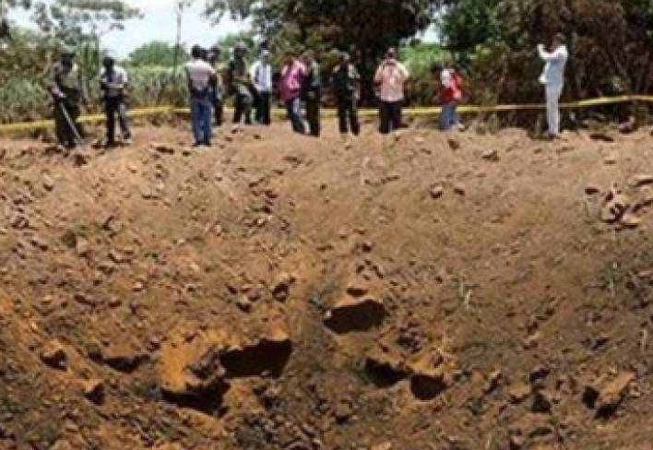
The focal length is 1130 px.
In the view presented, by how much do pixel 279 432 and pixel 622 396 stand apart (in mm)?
3011

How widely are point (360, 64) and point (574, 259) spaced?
13480 millimetres

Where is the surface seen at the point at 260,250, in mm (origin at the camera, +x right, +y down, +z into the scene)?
(-652, 252, 11173)

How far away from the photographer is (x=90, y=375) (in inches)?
370

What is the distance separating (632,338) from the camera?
29.5ft

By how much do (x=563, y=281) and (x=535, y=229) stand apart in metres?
0.87

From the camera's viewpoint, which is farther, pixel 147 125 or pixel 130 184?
pixel 147 125

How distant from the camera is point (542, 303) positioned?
32.4 feet

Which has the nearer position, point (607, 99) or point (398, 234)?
point (398, 234)

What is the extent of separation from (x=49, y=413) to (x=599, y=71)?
12.4 m

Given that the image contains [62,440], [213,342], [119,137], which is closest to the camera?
[62,440]

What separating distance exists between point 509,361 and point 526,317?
514mm

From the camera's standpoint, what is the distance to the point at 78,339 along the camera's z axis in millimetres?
9715

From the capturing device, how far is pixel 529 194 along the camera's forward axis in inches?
438

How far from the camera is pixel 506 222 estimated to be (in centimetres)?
1094

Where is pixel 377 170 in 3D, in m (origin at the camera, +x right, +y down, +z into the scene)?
(0.54, -0.58, 11.94)

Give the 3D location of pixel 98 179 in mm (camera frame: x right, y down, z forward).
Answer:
(-2282, -454, 11334)

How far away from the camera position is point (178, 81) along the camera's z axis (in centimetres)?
2084

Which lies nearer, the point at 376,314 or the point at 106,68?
the point at 376,314

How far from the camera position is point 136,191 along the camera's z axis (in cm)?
1138

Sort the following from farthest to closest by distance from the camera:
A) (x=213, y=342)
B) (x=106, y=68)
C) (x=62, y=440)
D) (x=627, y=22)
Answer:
(x=627, y=22)
(x=106, y=68)
(x=213, y=342)
(x=62, y=440)

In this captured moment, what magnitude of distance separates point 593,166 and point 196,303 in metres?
4.09

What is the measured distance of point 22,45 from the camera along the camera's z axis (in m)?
20.3
